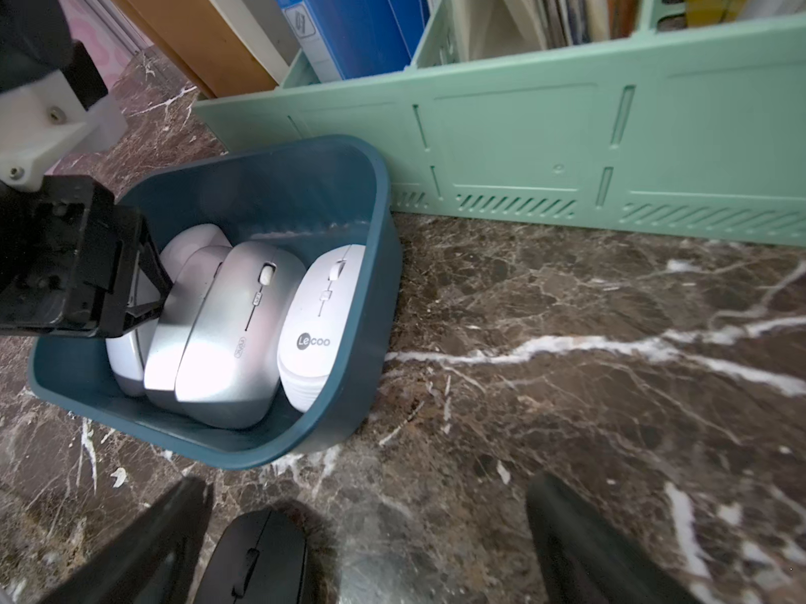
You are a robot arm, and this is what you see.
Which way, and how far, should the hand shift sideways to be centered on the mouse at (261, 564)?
4.8 centimeters to the left, roughly.
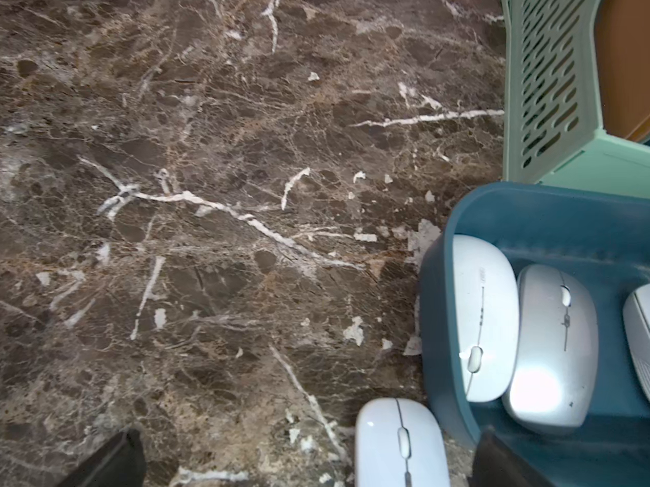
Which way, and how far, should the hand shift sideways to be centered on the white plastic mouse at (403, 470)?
5.7 centimeters to the right, roughly.
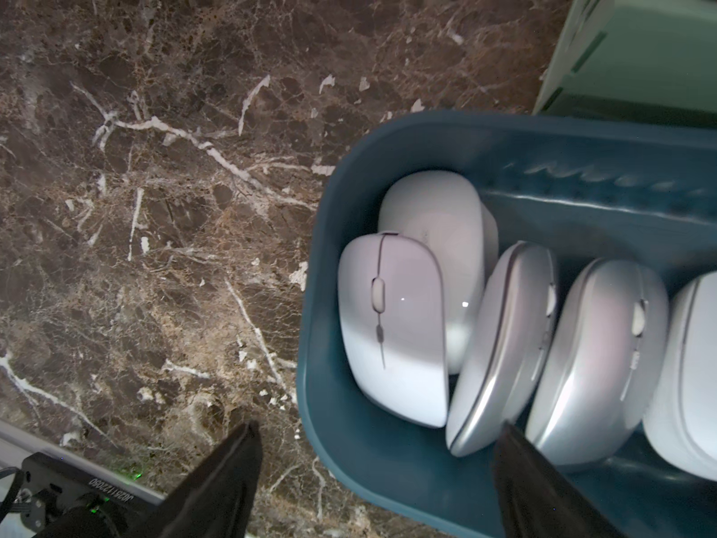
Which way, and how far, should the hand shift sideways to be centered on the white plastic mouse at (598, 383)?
10.3 centimeters to the right, roughly.
